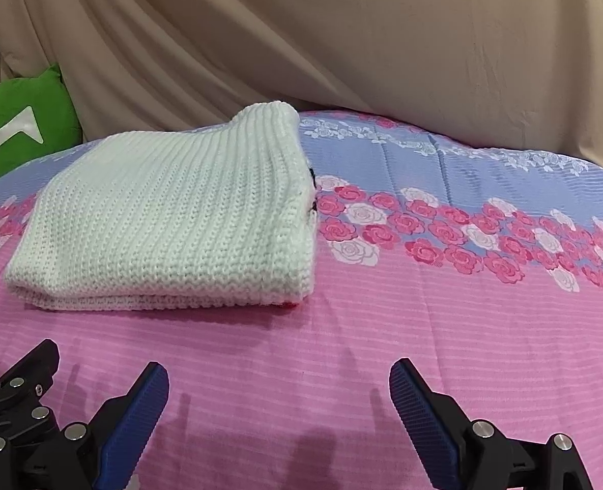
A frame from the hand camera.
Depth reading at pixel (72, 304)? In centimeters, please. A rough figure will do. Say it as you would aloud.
Seventeen centimetres.
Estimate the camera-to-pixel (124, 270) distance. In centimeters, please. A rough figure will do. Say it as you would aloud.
Fifteen centimetres.
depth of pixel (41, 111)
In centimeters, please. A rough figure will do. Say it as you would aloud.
Forty-six centimetres.
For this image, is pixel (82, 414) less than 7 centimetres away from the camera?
No.
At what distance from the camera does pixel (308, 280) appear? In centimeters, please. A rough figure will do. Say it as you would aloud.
Fifteen centimetres.
